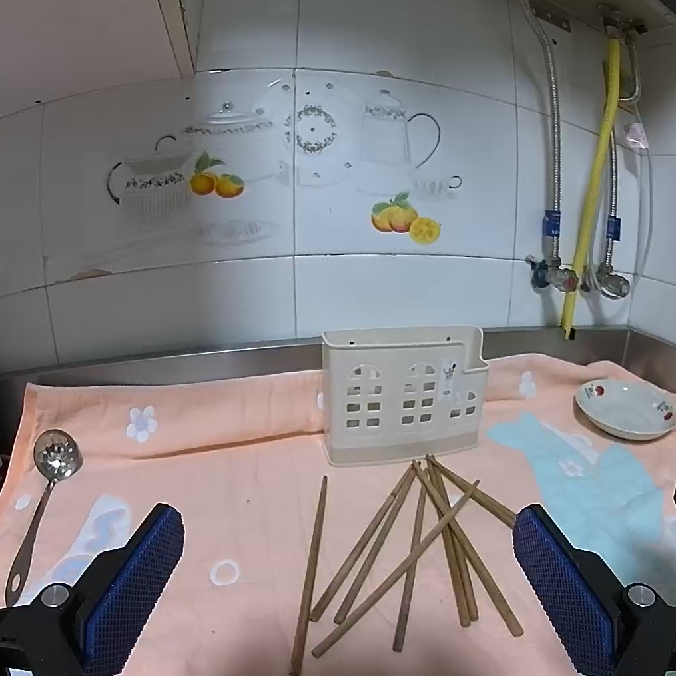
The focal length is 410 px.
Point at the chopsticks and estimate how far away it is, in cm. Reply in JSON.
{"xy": [415, 548], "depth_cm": 33.7}
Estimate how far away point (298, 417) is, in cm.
50.9
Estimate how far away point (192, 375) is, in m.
0.477
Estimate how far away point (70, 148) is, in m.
0.347
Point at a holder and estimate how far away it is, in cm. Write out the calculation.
Pixel: (401, 395)
Endpoints: (404, 327), (408, 459)
Size in the image = √((408 - 404)² + (459 - 327)²) = 132 px
Physical size ≈ 15.5 cm
Distance = focal length × physical size / size in the image = 410 × 15.5 / 132 = 48.1 cm
